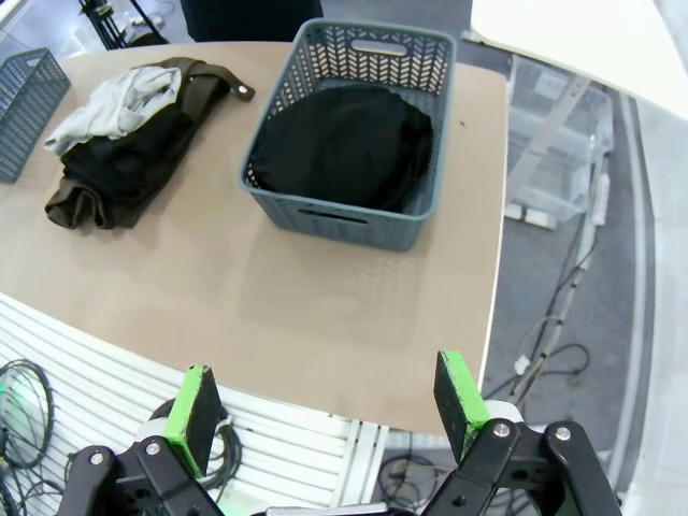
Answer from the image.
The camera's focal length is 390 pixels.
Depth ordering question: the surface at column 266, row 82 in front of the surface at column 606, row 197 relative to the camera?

yes

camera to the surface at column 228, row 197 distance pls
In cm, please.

55.5 centimeters

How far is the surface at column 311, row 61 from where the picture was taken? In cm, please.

55.3 centimeters

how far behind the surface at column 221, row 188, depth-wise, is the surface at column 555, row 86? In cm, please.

98.2 centimeters

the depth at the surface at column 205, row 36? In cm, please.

76.5 centimeters

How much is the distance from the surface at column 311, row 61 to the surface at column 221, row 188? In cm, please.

24.2 centimeters

